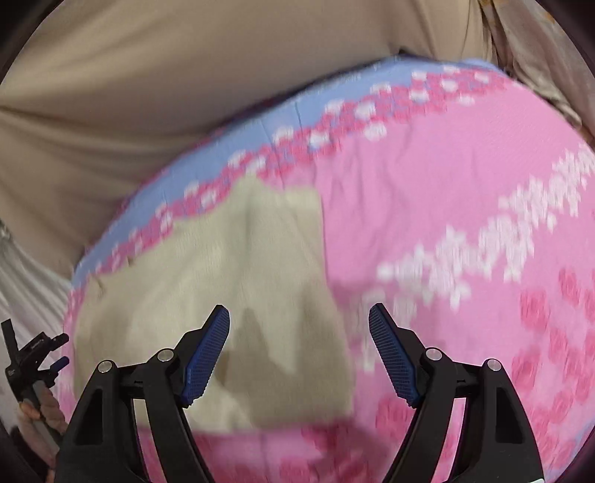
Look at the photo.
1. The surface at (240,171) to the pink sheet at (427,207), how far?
11 inches
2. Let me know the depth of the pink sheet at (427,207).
8 inches
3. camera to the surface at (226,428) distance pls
6 inches
